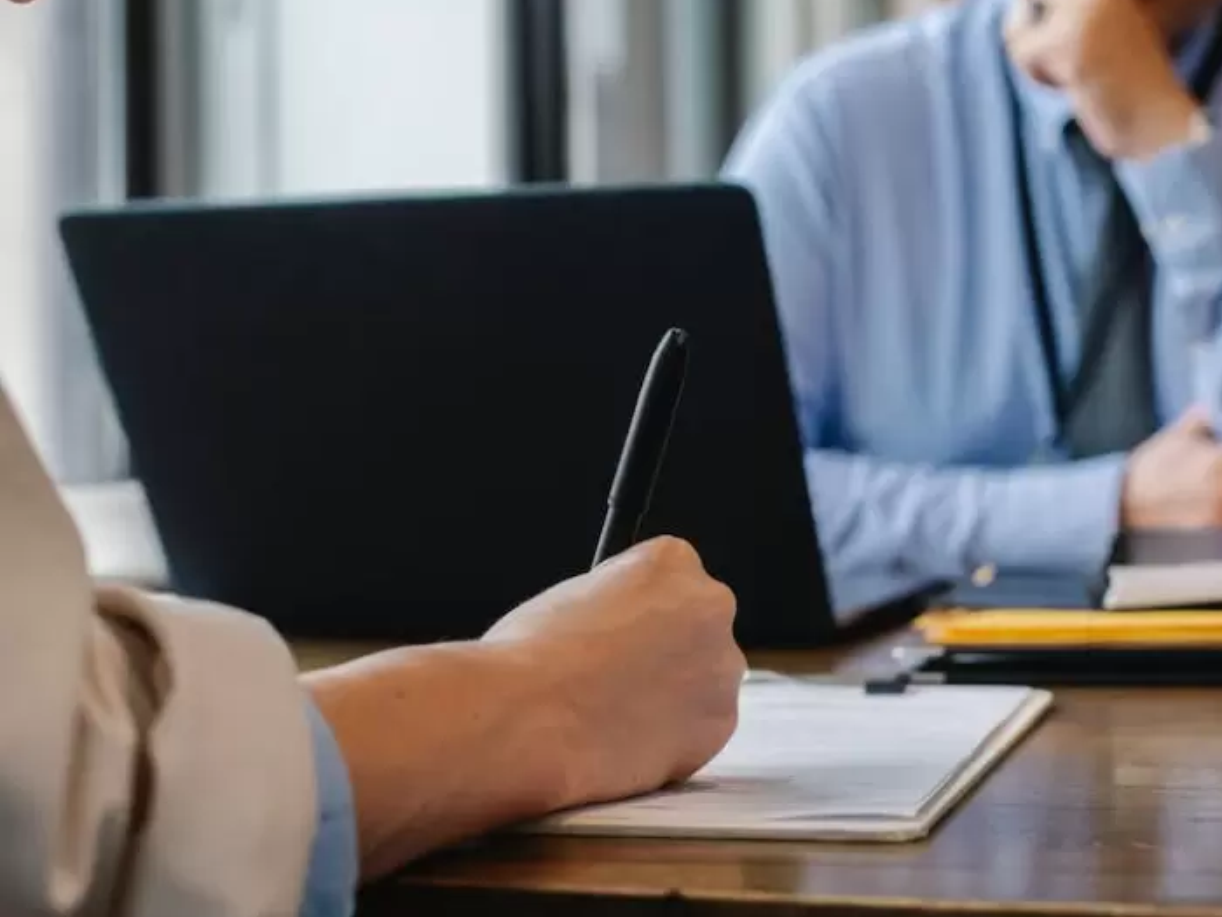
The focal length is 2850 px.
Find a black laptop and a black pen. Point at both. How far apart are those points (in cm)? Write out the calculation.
Black laptop: at (453, 402), depth: about 133.6 cm
Black pen: at (645, 446), depth: about 114.9 cm
Difference across the image: about 10.5 cm
Depth difference = 133.6 - 114.9 = 18.7 cm
Distance = sqrt(difference across the image^2 + depth difference^2) = sqrt(10.5^2 + 18.7^2) = 21.4 cm
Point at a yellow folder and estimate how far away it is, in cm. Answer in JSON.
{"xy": [1219, 627], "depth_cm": 128.0}
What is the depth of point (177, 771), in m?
0.890
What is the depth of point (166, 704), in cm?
90.3
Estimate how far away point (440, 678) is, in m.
0.995
